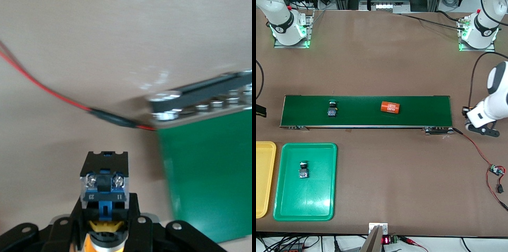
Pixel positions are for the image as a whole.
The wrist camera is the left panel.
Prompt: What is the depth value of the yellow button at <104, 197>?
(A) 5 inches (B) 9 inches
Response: A

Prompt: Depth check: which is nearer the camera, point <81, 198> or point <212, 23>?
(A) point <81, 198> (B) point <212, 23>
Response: A

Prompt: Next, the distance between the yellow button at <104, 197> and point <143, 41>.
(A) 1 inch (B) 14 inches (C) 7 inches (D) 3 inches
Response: C

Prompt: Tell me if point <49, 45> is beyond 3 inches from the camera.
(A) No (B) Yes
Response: B

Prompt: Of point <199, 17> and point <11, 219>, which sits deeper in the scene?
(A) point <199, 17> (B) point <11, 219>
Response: B

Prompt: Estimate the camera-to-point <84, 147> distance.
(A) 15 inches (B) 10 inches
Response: B

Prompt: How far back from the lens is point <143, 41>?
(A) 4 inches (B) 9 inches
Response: B

